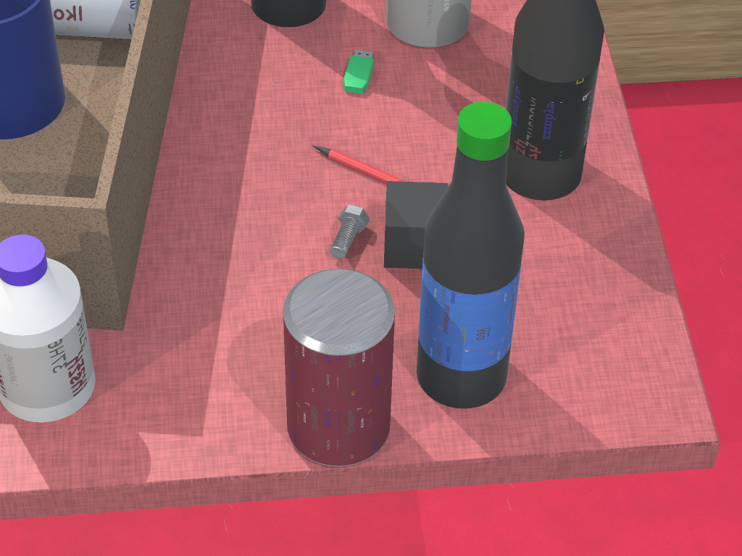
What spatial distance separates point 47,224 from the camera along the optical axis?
1.089 metres

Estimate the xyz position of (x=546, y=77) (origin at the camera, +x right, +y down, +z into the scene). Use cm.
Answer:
(11.7, -13.4, 116.1)

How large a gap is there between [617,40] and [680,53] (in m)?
0.098

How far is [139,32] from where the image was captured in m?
1.182

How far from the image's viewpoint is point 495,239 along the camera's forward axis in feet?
3.333

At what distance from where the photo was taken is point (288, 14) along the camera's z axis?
1358 millimetres

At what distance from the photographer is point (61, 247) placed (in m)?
1.105

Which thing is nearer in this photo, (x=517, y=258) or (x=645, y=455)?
(x=517, y=258)

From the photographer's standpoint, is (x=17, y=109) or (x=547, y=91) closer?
(x=547, y=91)

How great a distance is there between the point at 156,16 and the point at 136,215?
0.145 meters

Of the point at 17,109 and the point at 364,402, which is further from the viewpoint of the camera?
the point at 17,109

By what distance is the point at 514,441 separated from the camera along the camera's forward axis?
111.1cm

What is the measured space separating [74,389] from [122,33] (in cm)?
34.0

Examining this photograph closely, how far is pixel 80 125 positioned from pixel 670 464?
1.638 ft

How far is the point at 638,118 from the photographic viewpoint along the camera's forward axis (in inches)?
95.48

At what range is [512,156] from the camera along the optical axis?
4.047 ft

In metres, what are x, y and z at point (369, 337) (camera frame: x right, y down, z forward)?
(-0.001, 0.035, 1.010)
